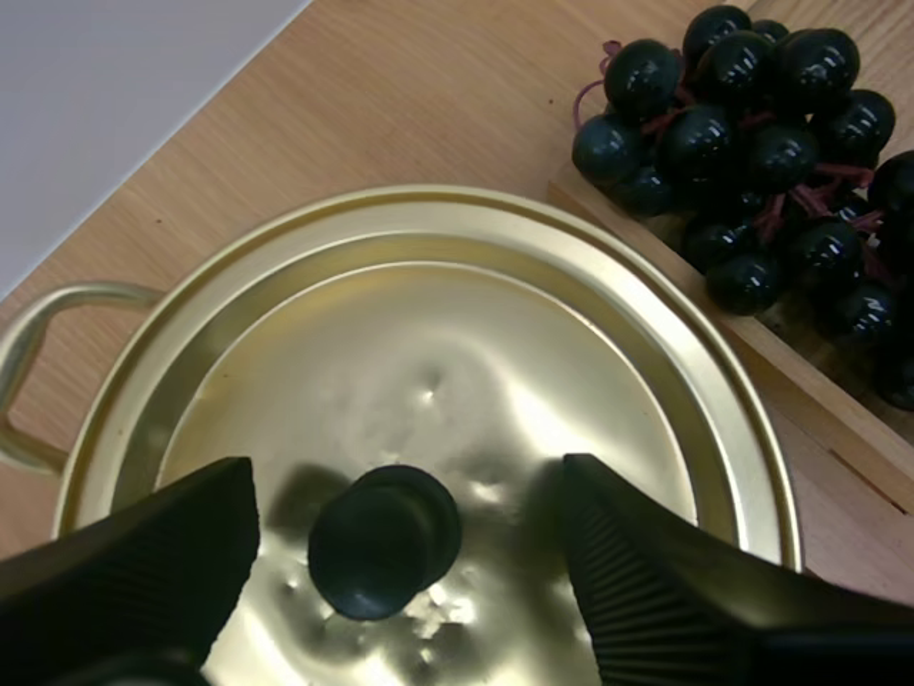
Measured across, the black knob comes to 0.023m.
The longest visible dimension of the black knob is 0.033m.
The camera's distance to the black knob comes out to 0.099m.
